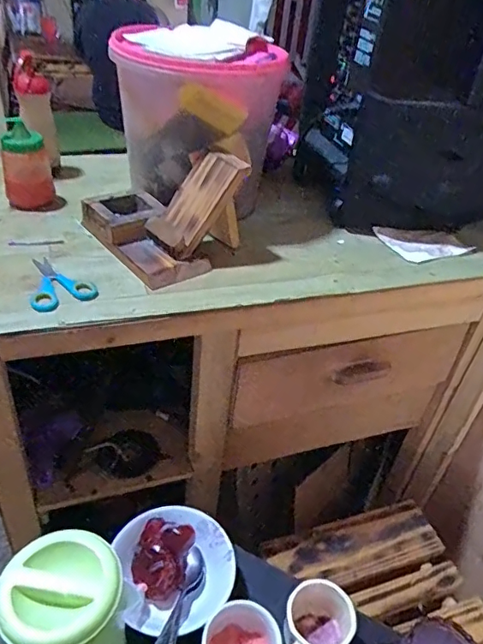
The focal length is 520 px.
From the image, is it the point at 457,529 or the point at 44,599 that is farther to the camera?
the point at 457,529

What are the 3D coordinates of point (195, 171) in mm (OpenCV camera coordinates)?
(-65, -213, 731)

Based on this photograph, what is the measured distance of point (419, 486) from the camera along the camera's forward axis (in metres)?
1.06

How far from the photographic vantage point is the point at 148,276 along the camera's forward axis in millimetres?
673

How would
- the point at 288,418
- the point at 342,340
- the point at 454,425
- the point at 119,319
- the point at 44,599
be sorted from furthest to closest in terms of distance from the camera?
the point at 454,425 → the point at 288,418 → the point at 342,340 → the point at 119,319 → the point at 44,599

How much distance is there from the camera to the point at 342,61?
0.83 meters

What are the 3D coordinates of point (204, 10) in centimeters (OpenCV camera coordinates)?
(-10.1, -84.8, 140.4)

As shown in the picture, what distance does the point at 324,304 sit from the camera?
0.71m

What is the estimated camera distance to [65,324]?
0.60 metres

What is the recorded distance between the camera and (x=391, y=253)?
807mm

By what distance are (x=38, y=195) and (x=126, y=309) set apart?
12.14 inches

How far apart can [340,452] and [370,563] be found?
9.14 inches

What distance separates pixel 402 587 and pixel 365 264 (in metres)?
0.52

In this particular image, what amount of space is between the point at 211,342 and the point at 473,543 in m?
0.67

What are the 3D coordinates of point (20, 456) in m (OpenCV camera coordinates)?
(-0.297, 0.180, 0.692)

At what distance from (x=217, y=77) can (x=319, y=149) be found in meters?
0.29

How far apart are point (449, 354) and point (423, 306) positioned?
15.5 cm

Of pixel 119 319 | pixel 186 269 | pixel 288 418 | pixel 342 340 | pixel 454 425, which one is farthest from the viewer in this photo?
pixel 454 425

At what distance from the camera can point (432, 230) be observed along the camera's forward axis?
888 millimetres

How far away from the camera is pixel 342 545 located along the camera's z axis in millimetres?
863

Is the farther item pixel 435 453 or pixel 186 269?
pixel 435 453

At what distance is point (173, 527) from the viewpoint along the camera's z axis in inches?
26.74

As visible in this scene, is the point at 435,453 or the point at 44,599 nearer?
the point at 44,599
